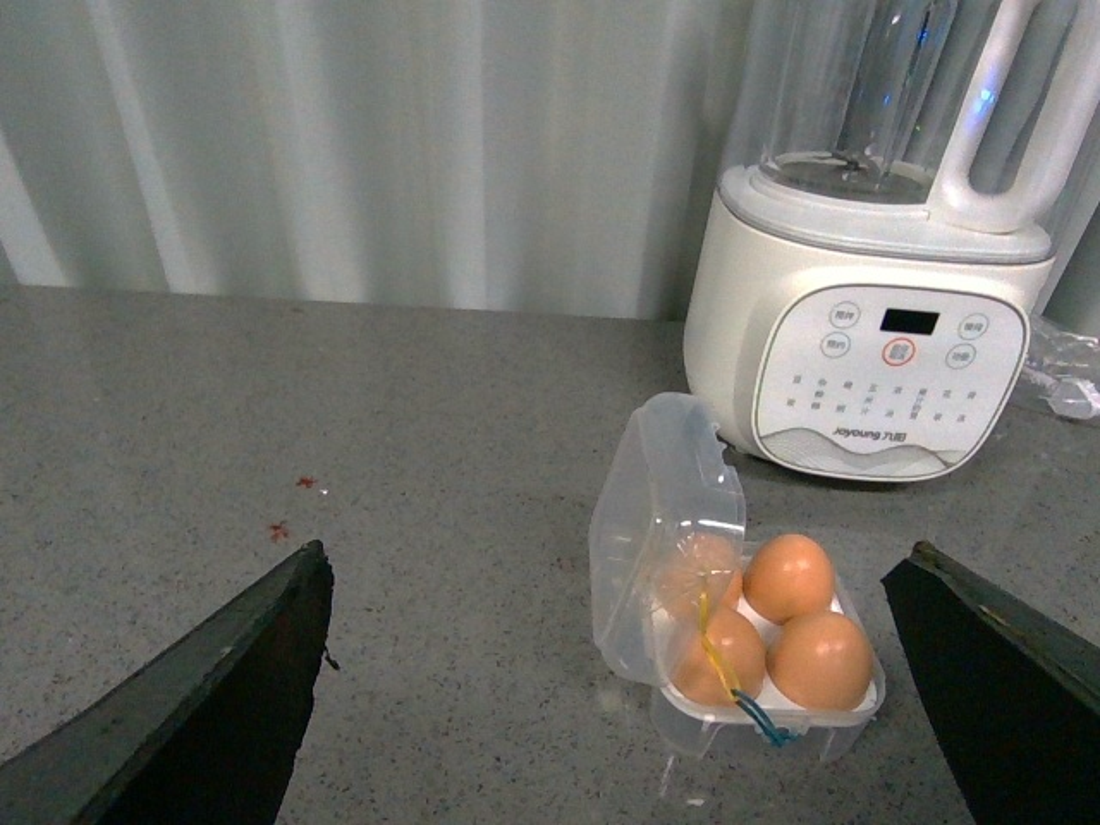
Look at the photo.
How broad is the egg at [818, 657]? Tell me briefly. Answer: The egg at [818, 657] is approximately 4.1 cm in width.
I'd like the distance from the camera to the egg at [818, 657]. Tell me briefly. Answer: The distance between the lens and the egg at [818, 657] is 28.4 cm.
